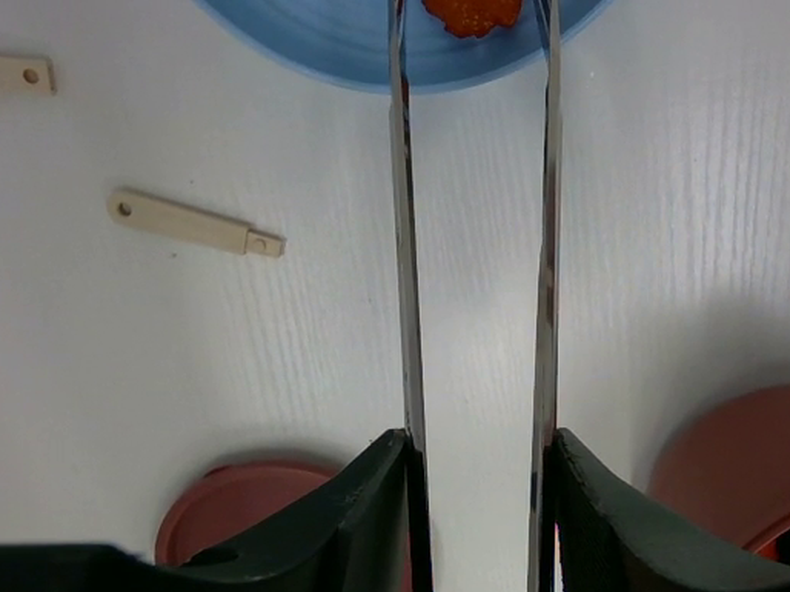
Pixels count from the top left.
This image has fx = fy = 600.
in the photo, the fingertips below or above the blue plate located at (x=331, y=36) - below
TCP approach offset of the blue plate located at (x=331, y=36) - 0.152 metres
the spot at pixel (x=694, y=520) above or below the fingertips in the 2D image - below
